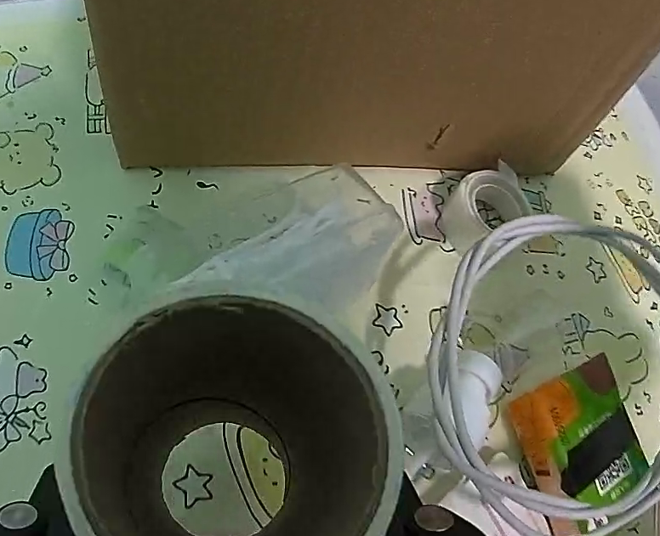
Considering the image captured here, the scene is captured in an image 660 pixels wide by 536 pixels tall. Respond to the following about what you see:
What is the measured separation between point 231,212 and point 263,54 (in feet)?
0.252

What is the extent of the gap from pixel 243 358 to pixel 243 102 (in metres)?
0.128

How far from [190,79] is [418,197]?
12.7 cm

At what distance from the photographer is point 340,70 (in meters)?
0.179

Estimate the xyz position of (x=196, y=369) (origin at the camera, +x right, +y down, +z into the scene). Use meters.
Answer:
(-0.023, 0.018, 0.088)

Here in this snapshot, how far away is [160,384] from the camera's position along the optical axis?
0.086m

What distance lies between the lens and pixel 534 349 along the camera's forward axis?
23.8 cm

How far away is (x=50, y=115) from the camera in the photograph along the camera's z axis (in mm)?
214

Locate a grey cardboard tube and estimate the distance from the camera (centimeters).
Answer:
[233,453], 18.4 centimeters

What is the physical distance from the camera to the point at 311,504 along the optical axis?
0.331 feet

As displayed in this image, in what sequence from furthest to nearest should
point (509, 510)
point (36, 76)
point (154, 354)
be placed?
point (36, 76) → point (509, 510) → point (154, 354)

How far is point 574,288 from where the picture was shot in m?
0.261

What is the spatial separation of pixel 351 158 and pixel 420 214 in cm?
4.3

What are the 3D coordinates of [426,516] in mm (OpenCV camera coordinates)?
(18, 42, 82)

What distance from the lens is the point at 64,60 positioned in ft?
0.746

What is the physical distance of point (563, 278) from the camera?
0.857 feet

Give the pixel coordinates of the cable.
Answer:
[555, 368]

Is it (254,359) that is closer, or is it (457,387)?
(254,359)

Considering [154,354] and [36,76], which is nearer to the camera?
[154,354]

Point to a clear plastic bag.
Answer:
(300, 232)
